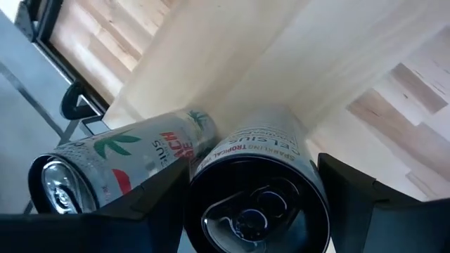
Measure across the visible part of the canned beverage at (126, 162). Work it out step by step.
True size ≈ 15.4 cm
Edges: (30, 192), (215, 136)
Size in pixels = sqrt((215 - 30)^2 + (192 - 136)^2) = 193 px
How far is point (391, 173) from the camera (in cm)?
33.2
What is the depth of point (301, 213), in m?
0.078
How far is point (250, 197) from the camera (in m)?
0.078
